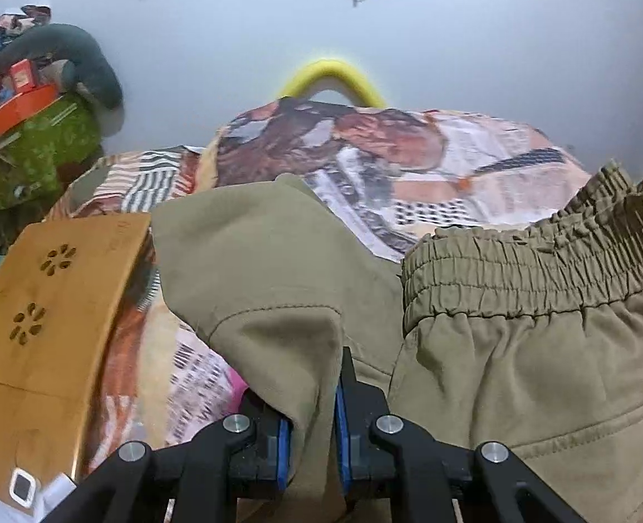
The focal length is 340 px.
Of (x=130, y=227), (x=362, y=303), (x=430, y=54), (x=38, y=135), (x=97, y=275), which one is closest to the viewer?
(x=362, y=303)

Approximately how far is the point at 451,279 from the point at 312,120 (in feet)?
1.589

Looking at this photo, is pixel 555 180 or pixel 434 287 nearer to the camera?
pixel 434 287

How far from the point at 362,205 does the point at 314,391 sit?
437 millimetres

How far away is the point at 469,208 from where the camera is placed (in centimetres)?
50.6

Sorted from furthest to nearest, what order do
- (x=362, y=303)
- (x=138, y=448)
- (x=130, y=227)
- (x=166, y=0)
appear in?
(x=166, y=0) > (x=130, y=227) > (x=362, y=303) > (x=138, y=448)

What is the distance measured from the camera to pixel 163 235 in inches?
4.74

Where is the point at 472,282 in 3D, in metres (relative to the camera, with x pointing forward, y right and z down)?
(0.159, 0.076, 0.010)

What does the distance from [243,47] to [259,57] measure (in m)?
0.072

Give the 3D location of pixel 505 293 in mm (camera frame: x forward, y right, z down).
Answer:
(156, 94, 16)

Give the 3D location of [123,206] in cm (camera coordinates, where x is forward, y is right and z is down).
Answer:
(61.2, -40.3, -11.6)

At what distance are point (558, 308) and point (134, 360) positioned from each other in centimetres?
45.2

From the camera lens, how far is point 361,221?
501 millimetres

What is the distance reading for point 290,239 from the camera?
0.127 meters

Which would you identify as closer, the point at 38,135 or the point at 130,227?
the point at 130,227

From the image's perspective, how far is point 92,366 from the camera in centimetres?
34.0

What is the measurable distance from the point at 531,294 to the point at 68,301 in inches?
21.57

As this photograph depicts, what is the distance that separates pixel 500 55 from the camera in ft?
3.597

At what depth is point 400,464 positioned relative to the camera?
6.5cm

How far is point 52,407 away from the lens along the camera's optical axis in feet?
0.953

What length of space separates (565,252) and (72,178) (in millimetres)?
1016

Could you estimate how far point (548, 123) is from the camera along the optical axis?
130.5 centimetres

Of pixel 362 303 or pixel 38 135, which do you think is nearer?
pixel 362 303
